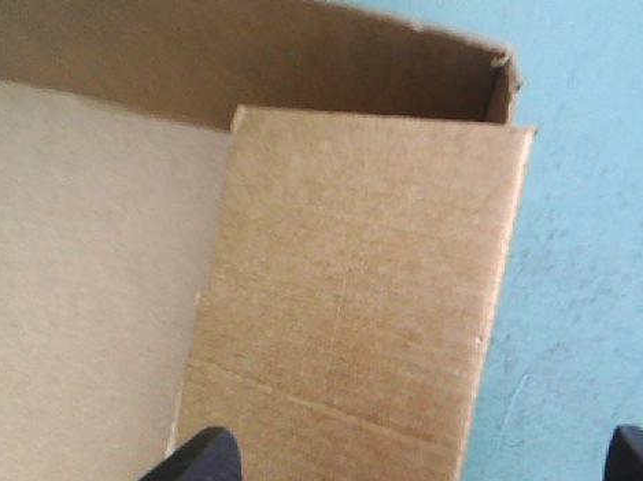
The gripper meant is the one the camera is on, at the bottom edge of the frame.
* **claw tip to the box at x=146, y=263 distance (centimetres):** 20
